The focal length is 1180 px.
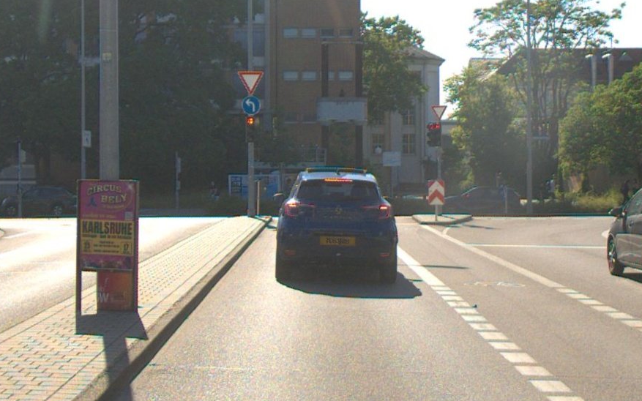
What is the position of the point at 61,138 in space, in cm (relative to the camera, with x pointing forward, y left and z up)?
(7685, 1689, 382)

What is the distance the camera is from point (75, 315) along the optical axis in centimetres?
1168

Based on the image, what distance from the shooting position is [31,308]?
43.9 ft

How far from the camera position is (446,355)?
10.4 m

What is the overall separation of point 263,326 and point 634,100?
59673 millimetres

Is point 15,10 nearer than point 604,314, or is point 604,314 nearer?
point 604,314

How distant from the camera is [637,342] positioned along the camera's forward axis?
11.5 meters

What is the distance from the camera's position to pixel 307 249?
54.4 ft

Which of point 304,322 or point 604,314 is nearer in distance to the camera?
point 304,322

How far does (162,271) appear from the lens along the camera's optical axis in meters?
16.9

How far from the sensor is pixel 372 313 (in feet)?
43.8

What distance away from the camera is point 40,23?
244 feet

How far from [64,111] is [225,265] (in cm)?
5753

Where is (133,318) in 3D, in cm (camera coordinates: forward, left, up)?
(1138, 180, -108)

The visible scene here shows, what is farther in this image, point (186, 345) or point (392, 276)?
point (392, 276)

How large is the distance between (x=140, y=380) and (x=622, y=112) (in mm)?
61204

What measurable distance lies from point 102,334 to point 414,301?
5.46 metres

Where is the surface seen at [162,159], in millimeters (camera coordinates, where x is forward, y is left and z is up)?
(76838, 10255, 2534)

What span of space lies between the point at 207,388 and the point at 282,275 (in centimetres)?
833

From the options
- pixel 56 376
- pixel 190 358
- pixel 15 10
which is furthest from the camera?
pixel 15 10

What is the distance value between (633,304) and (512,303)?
153cm

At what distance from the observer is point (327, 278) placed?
17771 mm

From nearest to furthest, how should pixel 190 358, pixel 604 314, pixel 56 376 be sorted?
1. pixel 56 376
2. pixel 190 358
3. pixel 604 314
